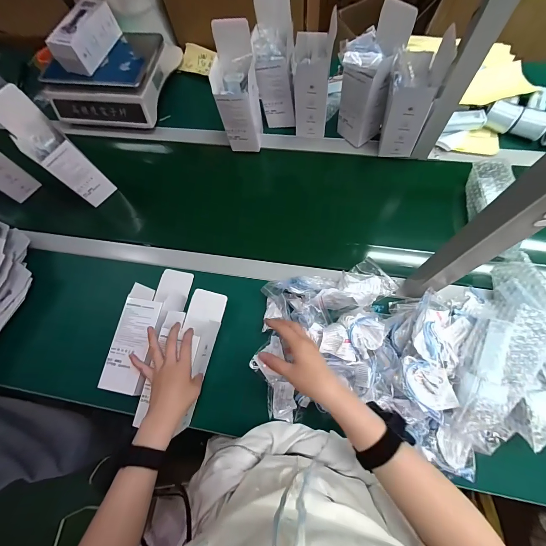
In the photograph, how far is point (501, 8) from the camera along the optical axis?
391 mm

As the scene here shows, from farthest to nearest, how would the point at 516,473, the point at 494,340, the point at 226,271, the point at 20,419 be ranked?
the point at 226,271, the point at 20,419, the point at 516,473, the point at 494,340

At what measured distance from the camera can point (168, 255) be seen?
100.6cm

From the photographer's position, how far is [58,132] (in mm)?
563

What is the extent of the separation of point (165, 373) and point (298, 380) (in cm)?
21.5

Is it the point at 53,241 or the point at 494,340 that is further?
the point at 53,241

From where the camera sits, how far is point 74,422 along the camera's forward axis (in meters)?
0.850

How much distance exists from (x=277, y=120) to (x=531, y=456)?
2.824ft

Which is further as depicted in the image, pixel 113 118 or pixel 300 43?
pixel 113 118

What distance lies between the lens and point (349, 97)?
23.48 inches

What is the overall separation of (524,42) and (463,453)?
1401mm

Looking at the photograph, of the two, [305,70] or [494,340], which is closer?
[494,340]

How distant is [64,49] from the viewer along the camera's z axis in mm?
621

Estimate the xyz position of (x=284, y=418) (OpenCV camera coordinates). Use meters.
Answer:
(0.021, 0.258, 0.500)

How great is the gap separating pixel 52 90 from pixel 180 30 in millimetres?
378

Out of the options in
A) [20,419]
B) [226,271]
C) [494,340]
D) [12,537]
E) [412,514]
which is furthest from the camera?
[12,537]

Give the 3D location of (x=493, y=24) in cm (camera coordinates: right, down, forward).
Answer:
(32.1, -36.1, 40.9)

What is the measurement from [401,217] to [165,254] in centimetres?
77.1

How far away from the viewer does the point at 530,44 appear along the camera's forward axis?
1.011 metres

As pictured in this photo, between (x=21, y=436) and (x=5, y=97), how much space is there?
0.763 meters

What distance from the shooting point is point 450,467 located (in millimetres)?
447

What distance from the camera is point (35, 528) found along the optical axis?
4.915 feet

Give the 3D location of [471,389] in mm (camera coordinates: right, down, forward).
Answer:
(298, 175, 422)
